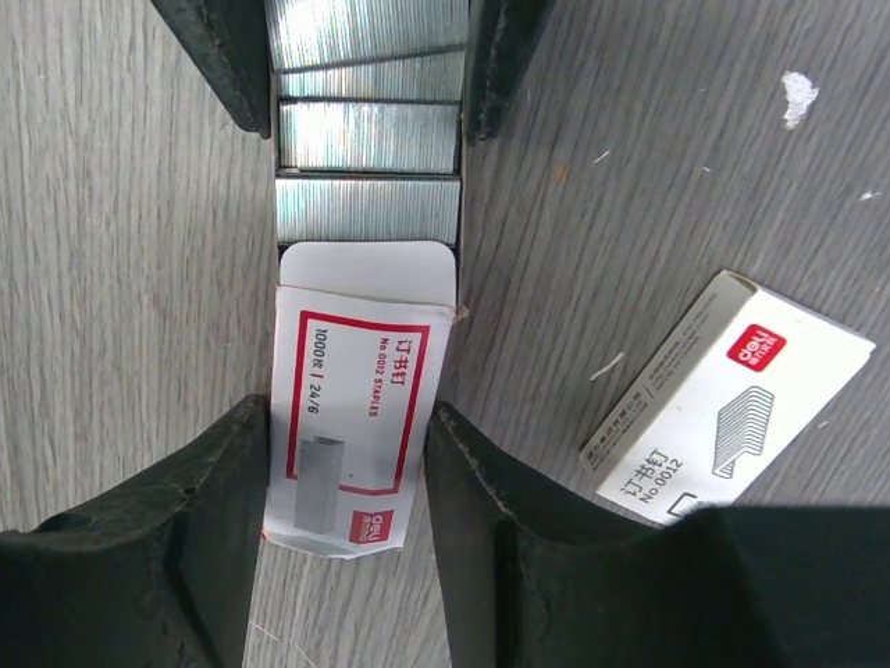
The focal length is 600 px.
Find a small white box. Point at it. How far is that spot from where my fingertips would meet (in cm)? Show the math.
Where the fingertips would meet: pixel (345, 414), depth ≈ 14.9 cm
Small white box: pixel (755, 361), depth ≈ 12.1 cm
Ahead = object depth - fingertip depth = 12.1 - 14.9 = -2.8 cm
Right of the fingertips ≈ 8.4 cm
Down from the fingertips ≈ -1.4 cm
Distance = √(ahead² + right² + down²) = √((-2.8)² + 8.4² + (-1.4)²) = 9.0 cm
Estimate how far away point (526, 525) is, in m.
0.07
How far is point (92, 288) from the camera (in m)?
0.14
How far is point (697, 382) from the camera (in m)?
0.12
